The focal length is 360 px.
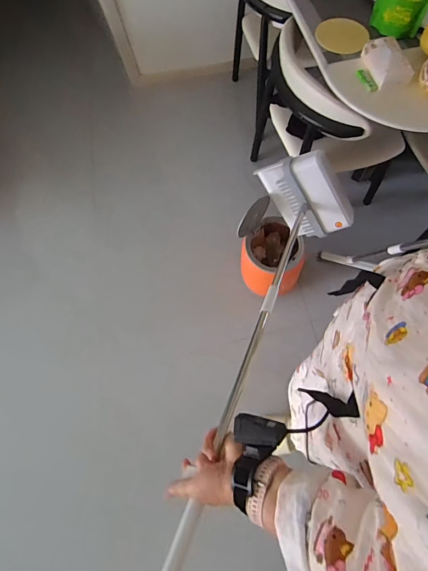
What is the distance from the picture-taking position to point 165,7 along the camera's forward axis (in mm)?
1539

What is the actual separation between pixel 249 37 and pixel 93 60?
1394 mm

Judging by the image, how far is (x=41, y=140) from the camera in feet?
7.479

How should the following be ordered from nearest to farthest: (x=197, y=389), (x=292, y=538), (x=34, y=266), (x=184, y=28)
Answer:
1. (x=292, y=538)
2. (x=197, y=389)
3. (x=184, y=28)
4. (x=34, y=266)

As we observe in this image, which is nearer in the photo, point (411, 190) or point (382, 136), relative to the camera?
point (382, 136)

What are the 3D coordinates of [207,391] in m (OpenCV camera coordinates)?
(-0.004, 0.349, 1.452)

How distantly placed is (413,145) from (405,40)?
1.192ft

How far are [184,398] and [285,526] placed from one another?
0.992 meters

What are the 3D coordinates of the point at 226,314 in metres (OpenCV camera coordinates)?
(0.063, 0.085, 1.466)

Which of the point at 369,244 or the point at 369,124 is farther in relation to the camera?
the point at 369,244

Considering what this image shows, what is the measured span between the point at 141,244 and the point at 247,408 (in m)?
0.790

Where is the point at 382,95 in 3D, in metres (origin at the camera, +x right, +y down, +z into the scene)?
(0.441, -0.494, 0.798)

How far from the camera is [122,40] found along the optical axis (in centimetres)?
163.6

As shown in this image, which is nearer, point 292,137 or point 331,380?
point 331,380

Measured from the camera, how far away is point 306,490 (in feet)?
1.548

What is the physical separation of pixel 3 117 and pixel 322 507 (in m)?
2.485

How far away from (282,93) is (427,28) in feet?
1.437

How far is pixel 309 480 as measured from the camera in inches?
18.93

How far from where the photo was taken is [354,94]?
0.818 meters

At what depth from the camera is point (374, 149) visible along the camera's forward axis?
1145 millimetres

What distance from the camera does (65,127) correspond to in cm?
237.2

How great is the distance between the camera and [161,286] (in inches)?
57.25

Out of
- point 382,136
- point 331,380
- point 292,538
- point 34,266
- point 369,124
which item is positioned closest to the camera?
point 292,538
